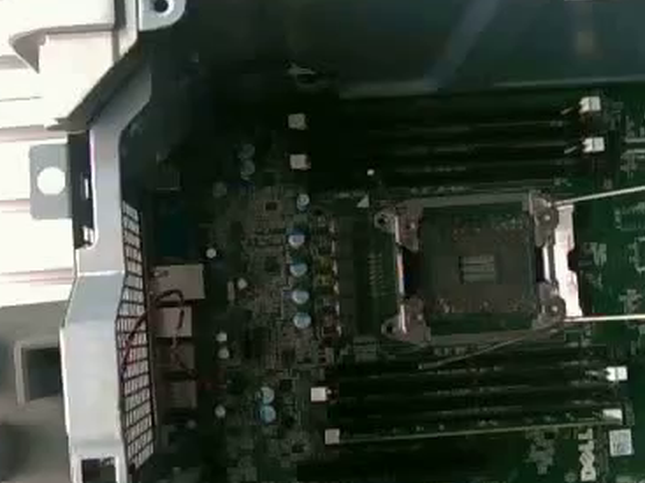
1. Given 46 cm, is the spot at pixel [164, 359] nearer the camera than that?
yes
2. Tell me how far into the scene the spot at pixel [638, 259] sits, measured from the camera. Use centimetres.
36.7 cm
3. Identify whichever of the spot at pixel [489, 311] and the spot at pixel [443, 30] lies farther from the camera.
the spot at pixel [489, 311]
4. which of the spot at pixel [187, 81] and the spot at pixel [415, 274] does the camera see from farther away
the spot at pixel [415, 274]
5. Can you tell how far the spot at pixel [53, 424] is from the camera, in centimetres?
35.5 cm
